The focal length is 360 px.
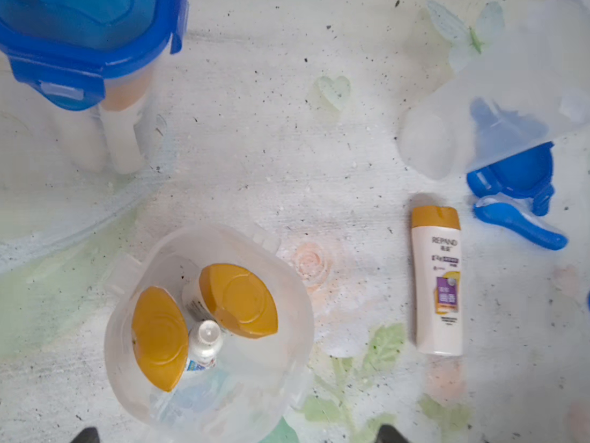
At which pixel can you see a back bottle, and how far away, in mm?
(437,281), 319 mm

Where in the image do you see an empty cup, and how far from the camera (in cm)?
(519, 84), 26.0 cm

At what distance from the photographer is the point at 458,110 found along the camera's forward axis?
1.009 ft

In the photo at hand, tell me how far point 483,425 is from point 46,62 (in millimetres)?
400

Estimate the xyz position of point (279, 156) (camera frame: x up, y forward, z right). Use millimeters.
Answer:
(52, 317, -17)

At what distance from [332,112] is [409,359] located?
0.22m

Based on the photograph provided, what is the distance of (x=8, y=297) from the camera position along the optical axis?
215mm

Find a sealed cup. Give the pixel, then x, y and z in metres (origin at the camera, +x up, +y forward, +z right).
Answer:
(73, 15), at (0.073, 0.130, -0.085)

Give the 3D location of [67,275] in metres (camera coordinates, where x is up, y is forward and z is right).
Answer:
(-0.035, 0.232, -0.161)

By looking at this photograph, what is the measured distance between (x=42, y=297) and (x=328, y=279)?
21.8 cm

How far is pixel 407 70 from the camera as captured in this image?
0.39 m

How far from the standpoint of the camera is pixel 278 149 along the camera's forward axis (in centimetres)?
31.8

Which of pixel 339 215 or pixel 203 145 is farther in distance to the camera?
pixel 339 215

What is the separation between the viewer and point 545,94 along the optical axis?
0.25 metres

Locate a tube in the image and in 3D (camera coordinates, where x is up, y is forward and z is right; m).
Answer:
(205, 341), at (-0.054, 0.165, -0.043)

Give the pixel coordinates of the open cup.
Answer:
(241, 405)

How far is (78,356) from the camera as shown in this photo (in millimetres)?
224

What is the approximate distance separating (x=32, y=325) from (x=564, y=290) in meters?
0.48

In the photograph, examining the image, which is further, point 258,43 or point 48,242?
point 258,43

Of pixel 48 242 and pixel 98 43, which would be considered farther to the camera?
pixel 48 242

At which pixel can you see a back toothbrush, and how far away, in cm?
[519, 219], 38.4 cm

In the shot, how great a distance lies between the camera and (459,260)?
0.33m

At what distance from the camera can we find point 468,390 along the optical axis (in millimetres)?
338
